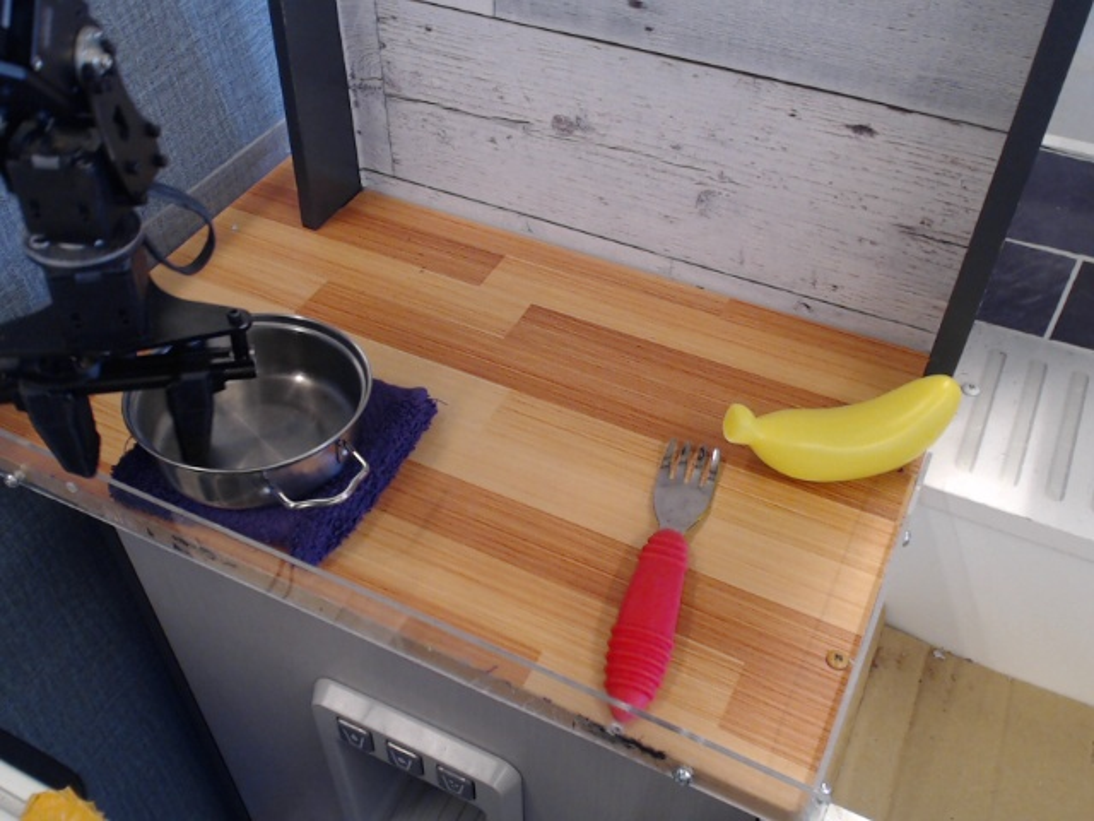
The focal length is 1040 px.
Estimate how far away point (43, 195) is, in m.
0.340
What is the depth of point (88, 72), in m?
0.311
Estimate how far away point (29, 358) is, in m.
0.382
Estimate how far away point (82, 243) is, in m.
0.353
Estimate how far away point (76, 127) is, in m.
0.346
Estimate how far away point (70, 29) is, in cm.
30.4
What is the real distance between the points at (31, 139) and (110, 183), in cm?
2.7
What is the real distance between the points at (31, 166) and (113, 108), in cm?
3.3
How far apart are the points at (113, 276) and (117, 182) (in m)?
0.034
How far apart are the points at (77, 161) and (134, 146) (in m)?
0.023
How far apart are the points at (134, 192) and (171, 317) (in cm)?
6.2
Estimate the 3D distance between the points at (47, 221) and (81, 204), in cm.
1.5
